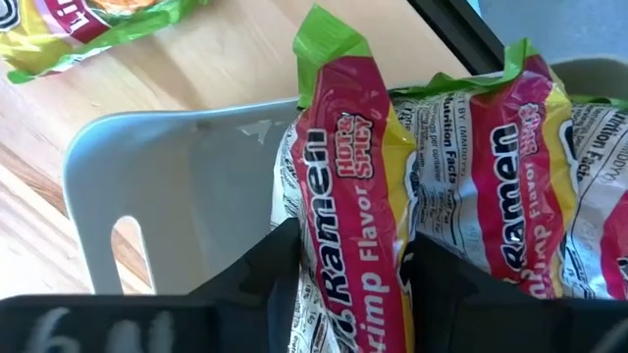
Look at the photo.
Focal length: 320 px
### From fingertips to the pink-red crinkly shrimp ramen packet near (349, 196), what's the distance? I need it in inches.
about 1.5 in

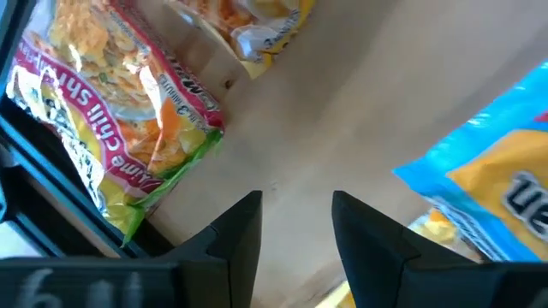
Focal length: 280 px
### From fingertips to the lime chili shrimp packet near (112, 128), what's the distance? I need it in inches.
about 4.1 in

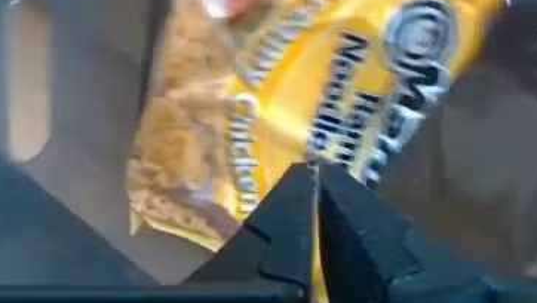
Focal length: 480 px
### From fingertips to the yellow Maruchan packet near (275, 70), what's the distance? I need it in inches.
about 1.7 in

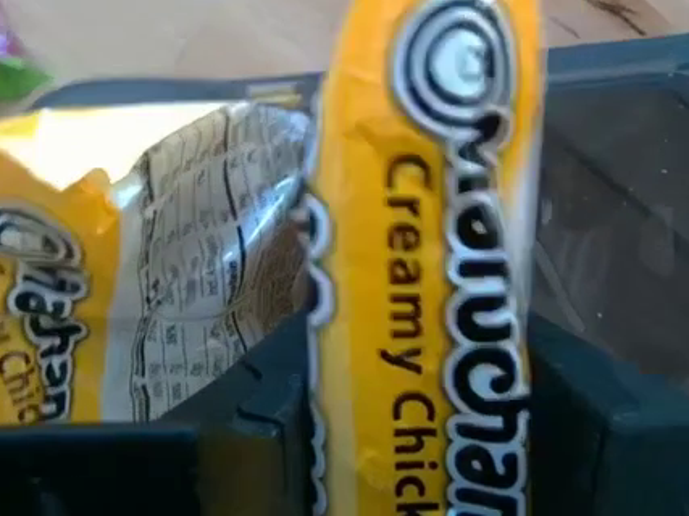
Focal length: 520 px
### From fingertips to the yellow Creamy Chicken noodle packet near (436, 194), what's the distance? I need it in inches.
about 2.0 in

